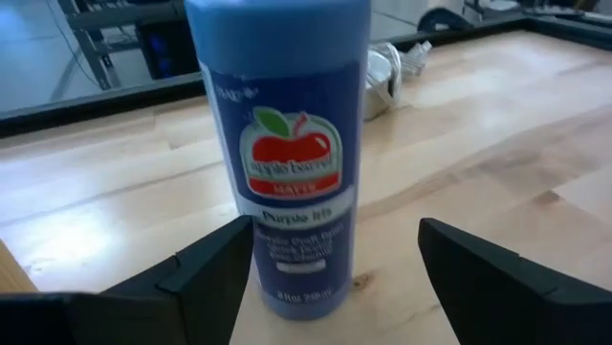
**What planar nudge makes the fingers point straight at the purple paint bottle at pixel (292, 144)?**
1.5 cm left and 3.3 cm up

